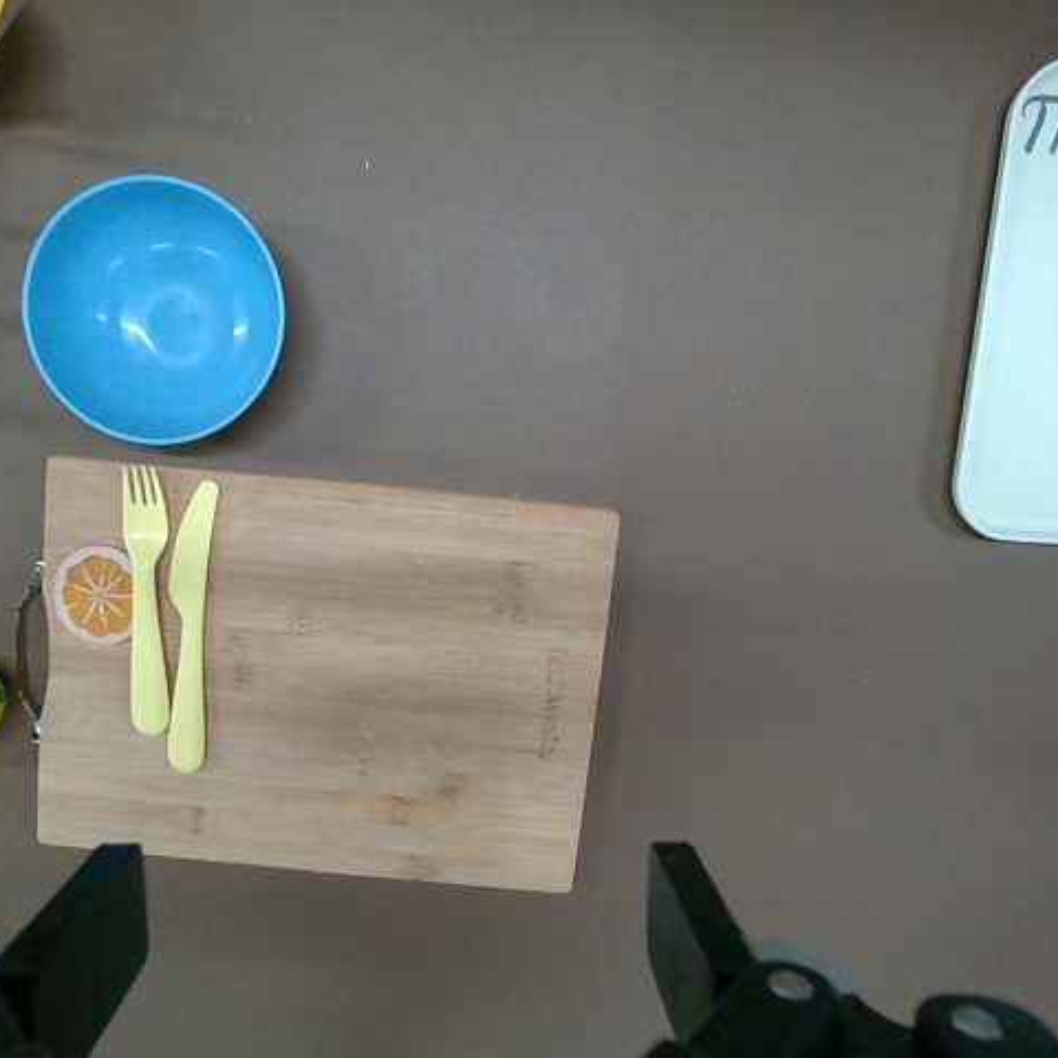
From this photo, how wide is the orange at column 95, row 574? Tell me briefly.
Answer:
For the orange at column 95, row 574, the width is 45 millimeters.
